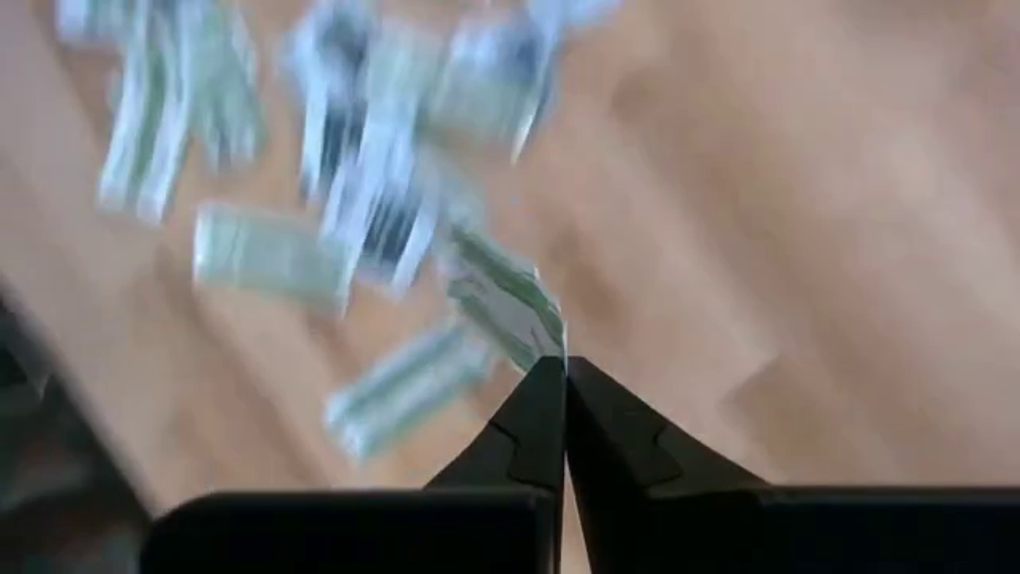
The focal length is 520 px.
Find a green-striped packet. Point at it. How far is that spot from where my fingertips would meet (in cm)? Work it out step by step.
Where the fingertips would meet: pixel (570, 374), depth ≈ 10.9 cm
Green-striped packet: pixel (443, 361), depth ≈ 25.6 cm
Ahead = object depth - fingertip depth = 25.6 - 10.9 = 14.7 cm
Right of the fingertips ≈ -4.8 cm
Down from the fingertips ≈ 1.8 cm
Total distance = sqrt(ahead^2 + right^2 + down^2) = sqrt(14.7^2 + (-4.8)^2 + 1.8^2) = 15.6 cm
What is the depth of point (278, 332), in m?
0.267
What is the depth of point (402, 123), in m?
0.247
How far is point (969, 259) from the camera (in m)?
0.222
